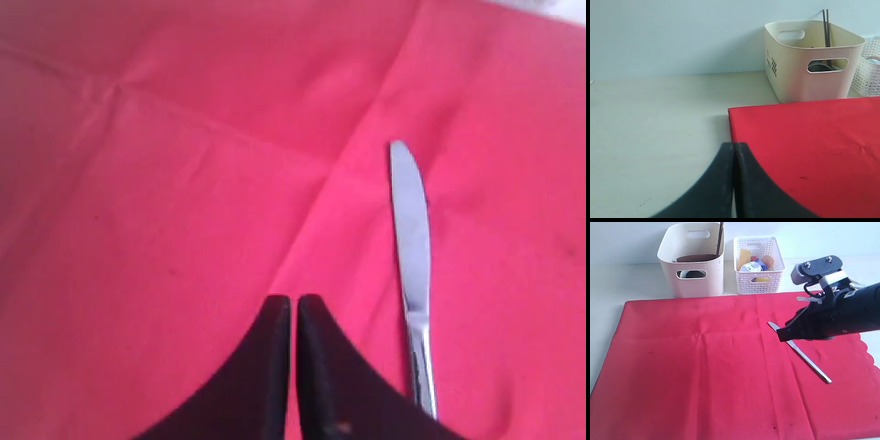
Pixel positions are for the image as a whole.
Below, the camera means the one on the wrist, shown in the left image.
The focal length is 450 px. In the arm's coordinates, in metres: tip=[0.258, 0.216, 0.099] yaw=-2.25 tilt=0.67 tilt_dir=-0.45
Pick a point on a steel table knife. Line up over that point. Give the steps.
Steel table knife: at (410, 238)
Spot straight below the gripper: (326, 330)
Gap right in the image ≈ 0.046 m
Gap up in the image ≈ 0.047 m
Image right, in the arm's axes = (cos(yaw), sin(yaw)) = (cos(-2.25), sin(-2.25)) = (-0.628, -0.778)
Image up, in the arm's axes = (-sin(yaw), cos(yaw)) = (0.778, -0.628)
Move = gap right × image right + gap up × image up = 0.046 × (-0.628, -0.778) + 0.047 × (0.778, -0.628) = (0.008, -0.065) m
New position = tip + move = (0.258, 0.216) + (0.008, -0.065) = (0.266, 0.151) m
Length of the move = √(0.008² + (-0.065)²) = 0.065 m
Already lined up (within 0.02 m)? 0.065 ≥ 0.02, so no
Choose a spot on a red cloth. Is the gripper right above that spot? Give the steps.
Red cloth: at (184, 165)
Spot straight below the gripper: (326, 330)
Gap right in the image ≈ -0.084 m
Gap up in the image ≈ 0.095 m
Image right, in the arm's axes = (cos(yaw), sin(yaw)) = (cos(-2.25), sin(-2.25)) = (-0.628, -0.778)
Image up, in the arm's axes = (-sin(yaw), cos(yaw)) = (0.778, -0.628)
Move = gap right × image right + gap up × image up = -0.084 × (-0.628, -0.778) + 0.095 × (0.778, -0.628) = (0.127, 0.006) m
New position = tip + move = (0.258, 0.216) + (0.127, 0.006) = (0.385, 0.222) m
Length of the move = √(0.127² + 0.006²) = 0.127 m
Lined up (within 0.02 m)? 0.127 ≥ 0.02, so no
